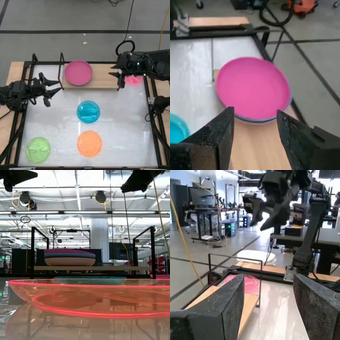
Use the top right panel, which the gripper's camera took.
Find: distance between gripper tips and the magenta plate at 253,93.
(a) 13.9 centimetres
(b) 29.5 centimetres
b
